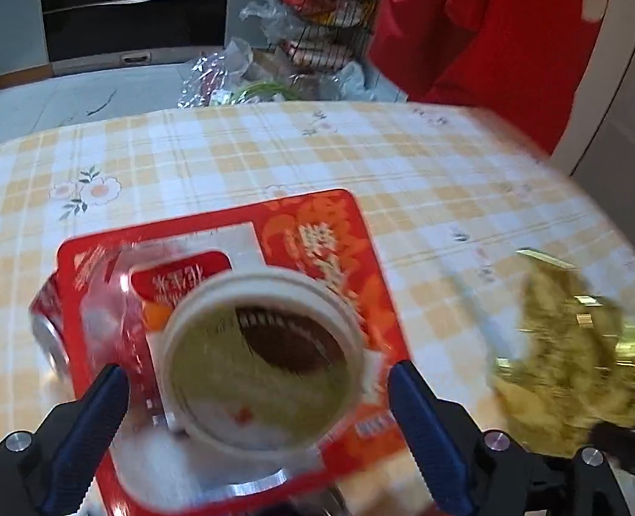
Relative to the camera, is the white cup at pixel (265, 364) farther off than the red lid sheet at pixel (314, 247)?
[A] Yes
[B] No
[B] No
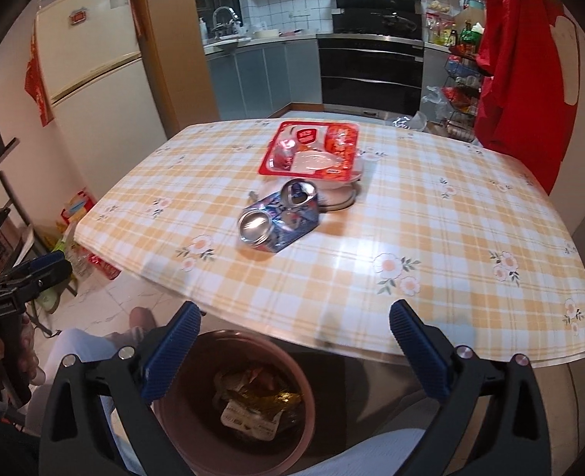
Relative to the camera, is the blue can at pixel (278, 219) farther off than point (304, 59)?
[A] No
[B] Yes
[A] No
